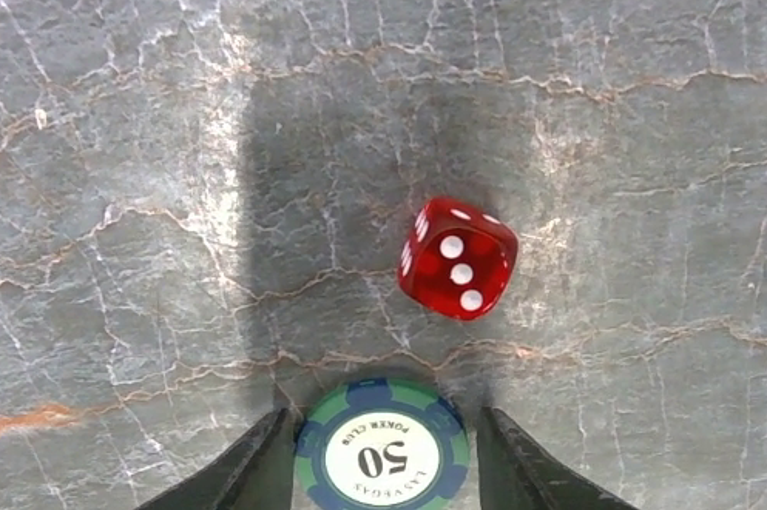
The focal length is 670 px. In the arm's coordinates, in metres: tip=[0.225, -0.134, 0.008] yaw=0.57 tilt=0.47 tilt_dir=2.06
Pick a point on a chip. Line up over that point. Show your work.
Chip: pixel (381, 456)
Going straight down, the gripper lands at: (386, 425)
Offset right in the picture ≈ -0.001 m
Offset up in the picture ≈ -0.008 m
Picture right, in the arm's axes = (cos(yaw), sin(yaw)) = (cos(0.57), sin(0.57)) = (0.842, 0.540)
Picture up, in the arm's axes = (-sin(yaw), cos(yaw)) = (-0.540, 0.842)
Move = offset right · picture right + offset up · picture up = -0.001 · (0.842, 0.540) + (-0.008) · (-0.540, 0.842) = (0.003, -0.007) m
Target = tip + move = (0.225, -0.134) + (0.003, -0.007) = (0.228, -0.141) m
Distance to move = √(0.003² + (-0.007)²) = 0.008 m
Lined up before the move (within 0.02 m)? 0.008 < 0.02, so yes
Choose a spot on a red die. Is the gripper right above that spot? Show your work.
Red die: pixel (459, 251)
Going straight down, the gripper lands at: (386, 425)
Offset right in the picture ≈ 0.012 m
Offset up in the picture ≈ 0.045 m
Picture right, in the arm's axes = (cos(yaw), sin(yaw)) = (cos(0.57), sin(0.57)) = (0.842, 0.540)
Picture up, in the arm's axes = (-sin(yaw), cos(yaw)) = (-0.540, 0.842)
Move = offset right · picture right + offset up · picture up = 0.012 · (0.842, 0.540) + 0.045 · (-0.540, 0.842) = (-0.014, 0.044) m
Target = tip + move = (0.225, -0.134) + (-0.014, 0.044) = (0.211, -0.090) m
Distance to move = √((-0.014)² + 0.044²) = 0.046 m
Lined up (within 0.02 m)? 0.046 ≥ 0.02, so no
